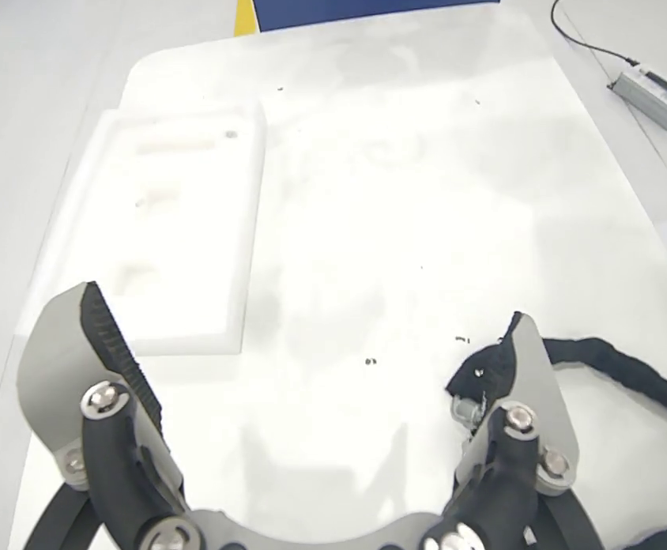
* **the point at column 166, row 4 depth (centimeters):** 188.2
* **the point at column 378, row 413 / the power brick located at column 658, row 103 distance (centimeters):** 152.2
